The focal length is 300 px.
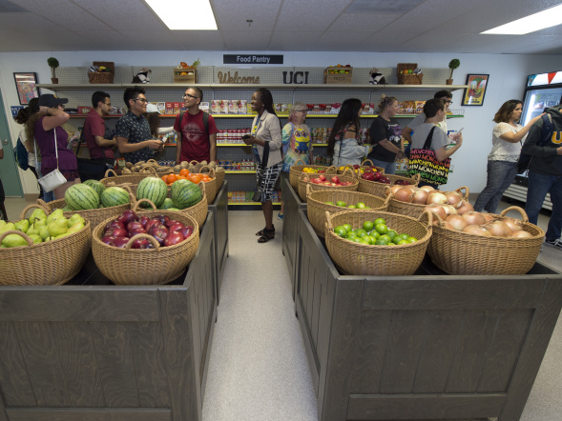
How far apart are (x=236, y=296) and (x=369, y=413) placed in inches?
61.7

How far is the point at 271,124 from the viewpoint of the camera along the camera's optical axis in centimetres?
363

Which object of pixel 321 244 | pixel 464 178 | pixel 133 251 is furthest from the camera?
pixel 464 178

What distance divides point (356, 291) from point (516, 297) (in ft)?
2.34

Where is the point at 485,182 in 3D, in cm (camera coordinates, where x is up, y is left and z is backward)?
(57, -419, -655)

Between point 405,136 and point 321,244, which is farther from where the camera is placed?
point 405,136

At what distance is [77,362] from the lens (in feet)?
4.21

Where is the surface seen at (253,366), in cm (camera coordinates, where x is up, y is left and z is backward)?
(-104, 19, -202)

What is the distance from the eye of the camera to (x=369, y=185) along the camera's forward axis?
8.66 ft

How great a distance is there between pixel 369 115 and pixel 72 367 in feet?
17.6

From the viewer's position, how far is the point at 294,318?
255 centimetres

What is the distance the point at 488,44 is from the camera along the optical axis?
523 cm

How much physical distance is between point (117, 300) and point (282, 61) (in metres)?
5.32

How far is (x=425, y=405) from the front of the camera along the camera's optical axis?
1.56 meters

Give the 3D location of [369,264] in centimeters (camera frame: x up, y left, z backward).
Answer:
(-24, -39, -137)

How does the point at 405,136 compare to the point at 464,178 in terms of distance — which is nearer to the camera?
the point at 405,136

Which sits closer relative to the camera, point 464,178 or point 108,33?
point 108,33

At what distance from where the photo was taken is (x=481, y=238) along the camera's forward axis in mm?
1409

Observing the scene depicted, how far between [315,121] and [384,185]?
11.8 feet

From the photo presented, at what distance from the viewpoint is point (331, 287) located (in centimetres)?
139

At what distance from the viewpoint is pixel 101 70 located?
15.7 ft

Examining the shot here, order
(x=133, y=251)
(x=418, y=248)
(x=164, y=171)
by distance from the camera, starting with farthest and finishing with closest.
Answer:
1. (x=164, y=171)
2. (x=418, y=248)
3. (x=133, y=251)

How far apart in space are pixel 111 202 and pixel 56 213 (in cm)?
36
